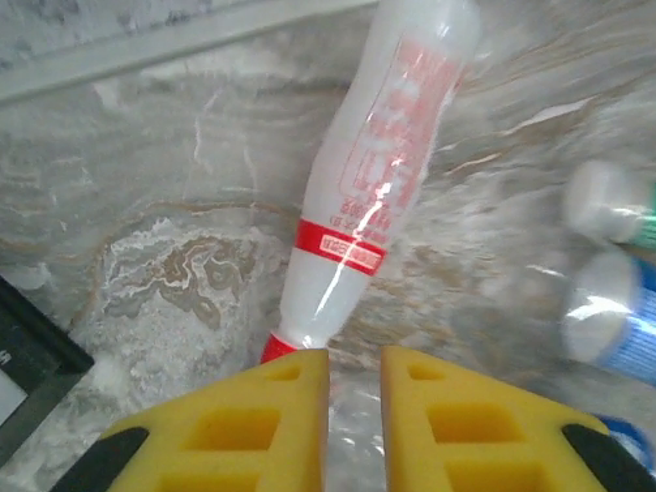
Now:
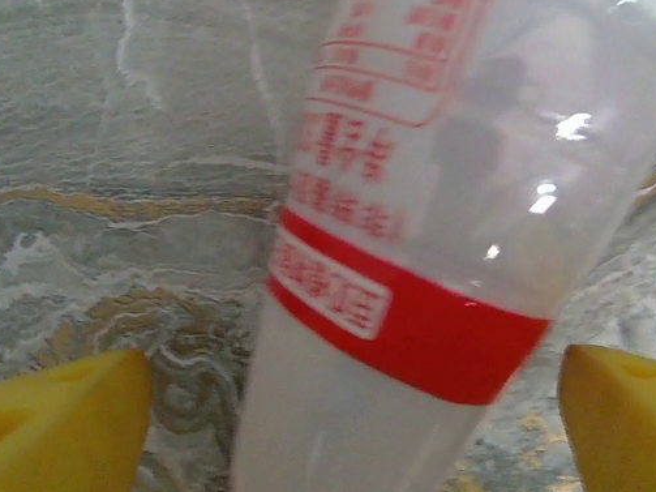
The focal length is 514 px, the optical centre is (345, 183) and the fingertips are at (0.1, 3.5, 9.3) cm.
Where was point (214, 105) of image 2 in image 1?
[230, 169]
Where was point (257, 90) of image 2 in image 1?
[246, 163]
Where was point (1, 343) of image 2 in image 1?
[151, 258]
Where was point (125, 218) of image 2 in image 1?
[197, 211]
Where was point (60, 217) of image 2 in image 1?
[173, 211]
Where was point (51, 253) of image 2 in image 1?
[169, 224]
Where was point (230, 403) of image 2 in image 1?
[237, 278]
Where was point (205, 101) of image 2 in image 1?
[226, 168]
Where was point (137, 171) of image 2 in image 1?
[202, 194]
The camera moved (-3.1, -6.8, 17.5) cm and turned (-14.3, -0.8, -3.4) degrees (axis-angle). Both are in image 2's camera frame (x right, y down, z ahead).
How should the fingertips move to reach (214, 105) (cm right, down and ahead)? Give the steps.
Match in image 1: (230, 169)
Lens distortion: small
Corrected for the turn = (230, 169) rotated by (14.3, 0.8, 3.4) degrees = (238, 30)
Parallax in y = 30 - 105 = -75 px
Pixels from centre = 30 - 183 = -153 px
Depth = (focal length * move down - pixels from centre * move ahead) / parallax = (514 * (-6.8) - (-153) * 17.5) / (-75) = (-3495.2 - (-2677.5)) / (-75) = -817.7 / (-75) = 10.9 cm
Right of the camera = (x - centre x) * depth / focal length = (214 - 345) * 10.9 / 514 = -2.8 cm
Down from the camera = (y - centre y) * depth / focal length = (105 - 183) * 10.9 / 514 = -1.7 cm
From the fingertips = (right, down, depth) - fingertips = (-2.8, -1.7, 10.9) - (0.1, 3.5, 9.3) = (-2.9, -5.2, 1.6) cm
Between the fingers? no
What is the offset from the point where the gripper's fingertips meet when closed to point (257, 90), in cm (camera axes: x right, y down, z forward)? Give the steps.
Match in image 1: (246, 163)
Lens distortion: small
Corrected for the turn = (246, 163) rotated by (14.3, 0.8, 3.4) degrees = (255, 25)
Parallax in y = 25 - 90 = -65 px
Pixels from centre = 25 - 183 = -158 px
Depth = (focal length * move down - pixels from centre * move ahead) / parallax = (514 * (-6.8) - (-158) * 17.5) / (-65) = (-3495.2 - (-2765)) / (-65) = -730.2 / (-65) = 11.2 cm
Right of the camera = (x - centre x) * depth / focal length = (257 - 345) * 11.2 / 514 = -1.9 cm
Down from the camera = (y - centre y) * depth / focal length = (90 - 183) * 11.2 / 514 = -2.0 cm
From the fingertips = (right, down, depth) - fingertips = (-1.9, -2.0, 11.2) - (0.1, 3.5, 9.3) = (-2.0, -5.5, 1.9) cm
Between the fingers? no
